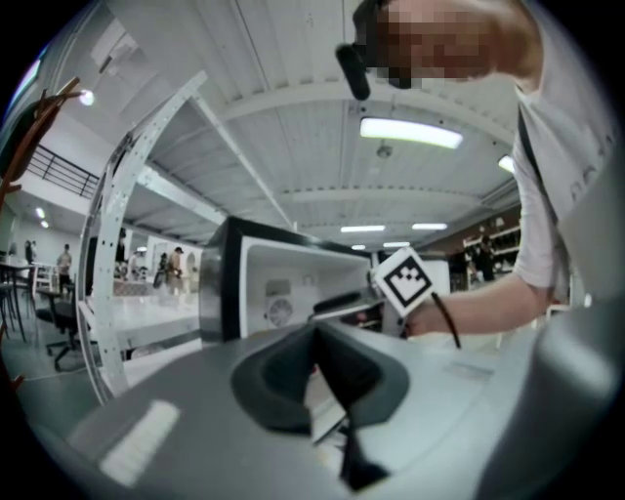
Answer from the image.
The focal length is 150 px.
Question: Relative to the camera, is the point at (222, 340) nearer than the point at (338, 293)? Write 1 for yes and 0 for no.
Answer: 1

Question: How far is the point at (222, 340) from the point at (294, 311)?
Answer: The direct distance between the point at (222, 340) and the point at (294, 311) works out to 13.2 in.

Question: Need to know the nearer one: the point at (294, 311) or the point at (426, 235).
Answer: Of the point at (294, 311) and the point at (426, 235), the one in front from the camera's view is the point at (294, 311).

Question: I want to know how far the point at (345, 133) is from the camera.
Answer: The point at (345, 133) lies at roughly 59.7 in from the camera.

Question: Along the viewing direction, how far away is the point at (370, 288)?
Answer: The z-distance from the camera to the point at (370, 288) is 8.9 in.

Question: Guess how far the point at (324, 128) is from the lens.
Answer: Judging by eye, the point at (324, 128) is 57.1 in from the camera.

